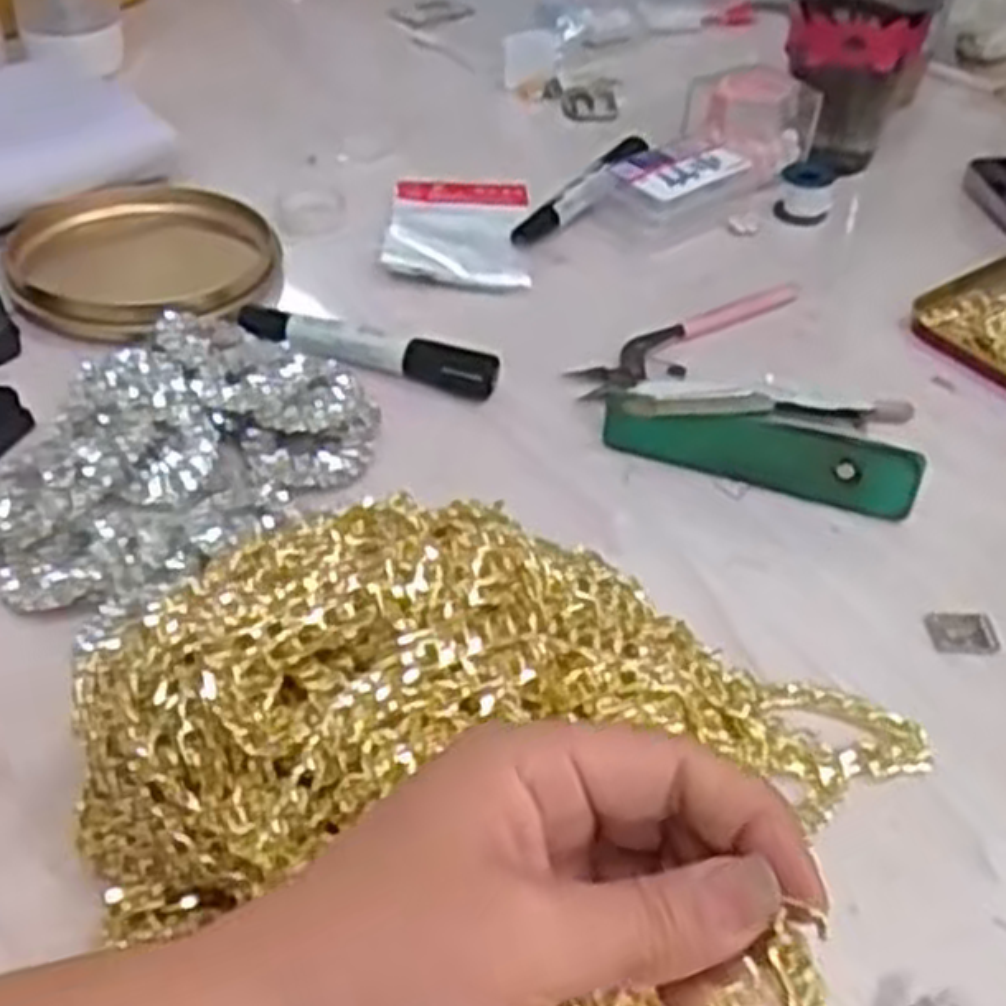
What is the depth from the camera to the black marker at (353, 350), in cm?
63.8
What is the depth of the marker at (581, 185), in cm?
75.2
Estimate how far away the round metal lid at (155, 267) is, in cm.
70.4
